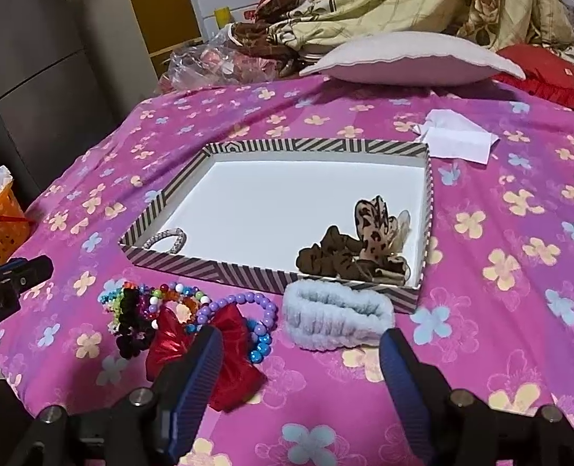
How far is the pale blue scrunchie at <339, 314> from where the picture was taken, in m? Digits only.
0.216
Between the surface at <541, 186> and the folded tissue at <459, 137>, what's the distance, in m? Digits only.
0.136
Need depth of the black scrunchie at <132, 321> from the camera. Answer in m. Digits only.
0.289
